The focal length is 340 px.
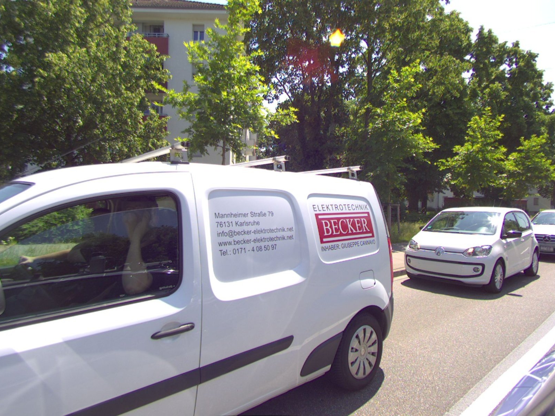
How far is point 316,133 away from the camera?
17.0m

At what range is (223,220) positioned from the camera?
205 cm

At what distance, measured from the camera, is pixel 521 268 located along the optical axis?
693 centimetres

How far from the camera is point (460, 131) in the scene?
2414cm

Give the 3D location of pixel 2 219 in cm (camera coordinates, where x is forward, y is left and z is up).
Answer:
(139, 115, -5)

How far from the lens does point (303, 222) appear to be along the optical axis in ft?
8.40

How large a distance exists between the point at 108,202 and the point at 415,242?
669 cm

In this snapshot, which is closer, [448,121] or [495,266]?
[495,266]

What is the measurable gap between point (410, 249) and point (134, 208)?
20.6ft

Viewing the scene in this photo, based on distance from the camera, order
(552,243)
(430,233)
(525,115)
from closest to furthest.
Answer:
(430,233)
(552,243)
(525,115)

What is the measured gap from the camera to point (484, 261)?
19.8 feet

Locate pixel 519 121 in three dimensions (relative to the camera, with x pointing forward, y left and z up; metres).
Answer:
(32.17, -21.77, 7.52)

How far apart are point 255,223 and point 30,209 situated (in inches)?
48.5

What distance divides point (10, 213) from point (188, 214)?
0.79 m

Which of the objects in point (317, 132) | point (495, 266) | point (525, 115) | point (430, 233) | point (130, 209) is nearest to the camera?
point (130, 209)

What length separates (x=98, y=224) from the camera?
62.3 inches

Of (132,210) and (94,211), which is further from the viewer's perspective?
(132,210)

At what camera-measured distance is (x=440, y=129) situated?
24.1m

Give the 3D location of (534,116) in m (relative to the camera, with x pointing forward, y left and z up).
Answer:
(33.84, -24.31, 8.37)

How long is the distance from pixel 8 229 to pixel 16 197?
0.13m

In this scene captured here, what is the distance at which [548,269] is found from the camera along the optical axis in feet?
27.7

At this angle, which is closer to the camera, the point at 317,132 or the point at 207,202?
the point at 207,202

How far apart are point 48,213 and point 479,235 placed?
22.4 feet
